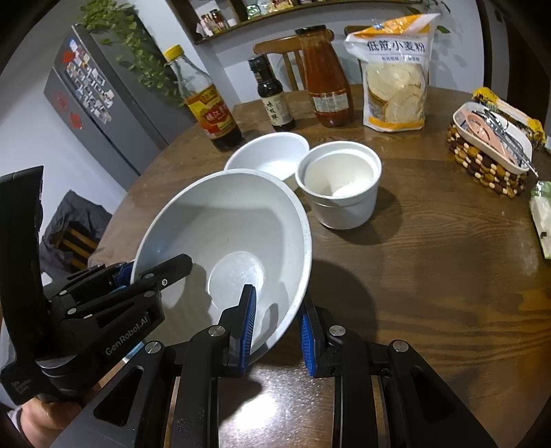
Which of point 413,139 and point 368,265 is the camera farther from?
point 413,139

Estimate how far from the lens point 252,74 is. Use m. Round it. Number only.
1.10

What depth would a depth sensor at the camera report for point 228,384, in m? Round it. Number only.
0.17

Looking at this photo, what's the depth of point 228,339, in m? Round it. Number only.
0.08

